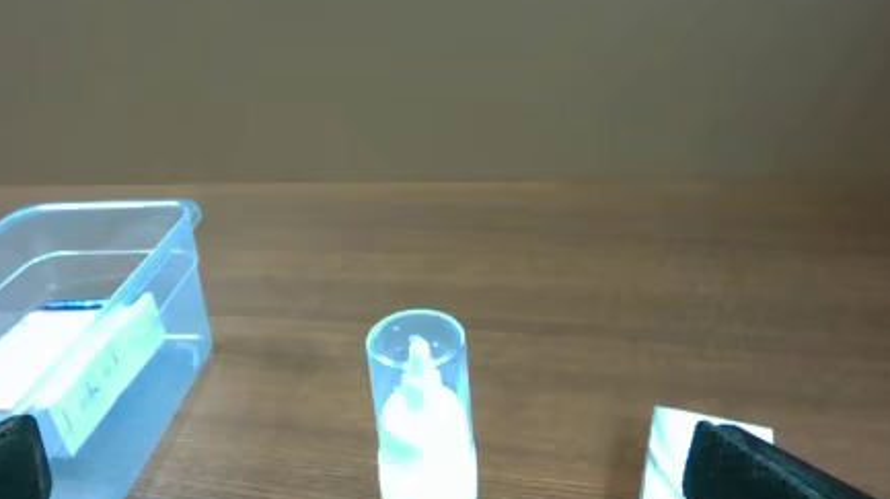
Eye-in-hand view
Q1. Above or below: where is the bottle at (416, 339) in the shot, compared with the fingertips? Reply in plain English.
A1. The bottle at (416, 339) appears above the fingertips in the shot.

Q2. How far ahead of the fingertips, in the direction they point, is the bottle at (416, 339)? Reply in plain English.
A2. For the fingertips to be even with the bottle at (416, 339), the arm must advance 8.9 cm.

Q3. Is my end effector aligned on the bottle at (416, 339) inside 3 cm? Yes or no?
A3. no

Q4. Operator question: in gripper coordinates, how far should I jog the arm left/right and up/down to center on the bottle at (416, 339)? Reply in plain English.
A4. Aligning the claw with the bottle at (416, 339) in the tool frame takes 0.9 cm to the right and 4.5 cm down.

